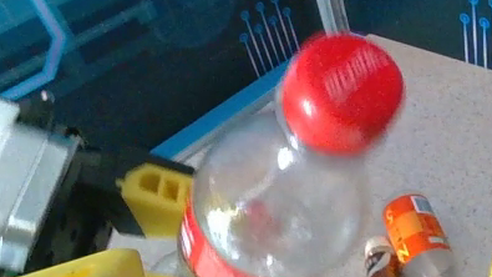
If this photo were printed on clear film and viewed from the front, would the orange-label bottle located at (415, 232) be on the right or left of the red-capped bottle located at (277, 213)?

right

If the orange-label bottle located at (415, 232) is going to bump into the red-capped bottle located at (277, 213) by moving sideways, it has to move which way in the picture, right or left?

left

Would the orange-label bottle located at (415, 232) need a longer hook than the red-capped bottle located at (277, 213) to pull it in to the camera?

yes

